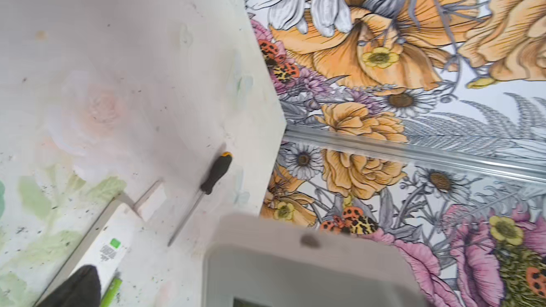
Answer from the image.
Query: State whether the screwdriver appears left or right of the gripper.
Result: Confirmed: left.
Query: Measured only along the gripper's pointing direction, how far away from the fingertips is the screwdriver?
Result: That'd be 0.358 metres.
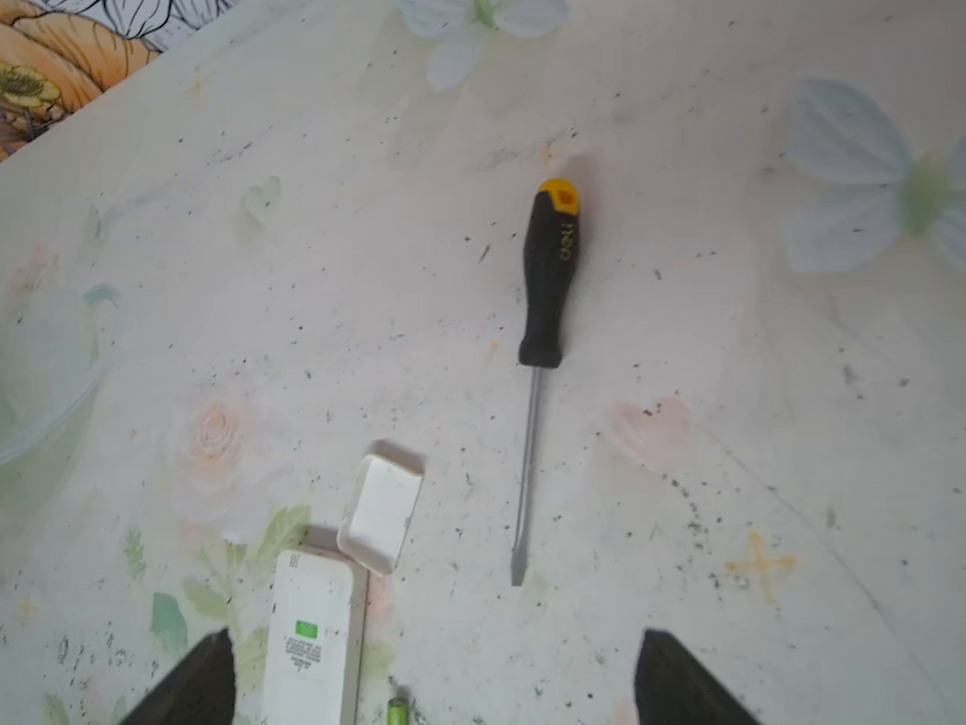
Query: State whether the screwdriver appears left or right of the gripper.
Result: Confirmed: right.
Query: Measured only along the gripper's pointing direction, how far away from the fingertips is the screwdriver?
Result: That'd be 0.186 metres.
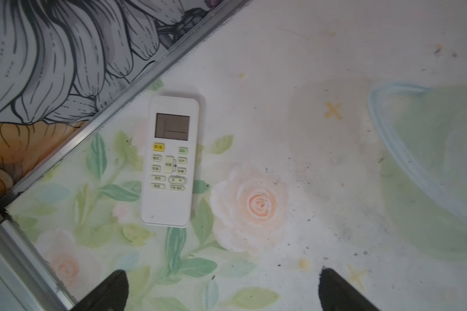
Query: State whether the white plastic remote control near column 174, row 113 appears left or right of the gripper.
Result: Confirmed: left.
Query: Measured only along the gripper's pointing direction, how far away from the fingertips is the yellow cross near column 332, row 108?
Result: That'd be 0.172 metres.
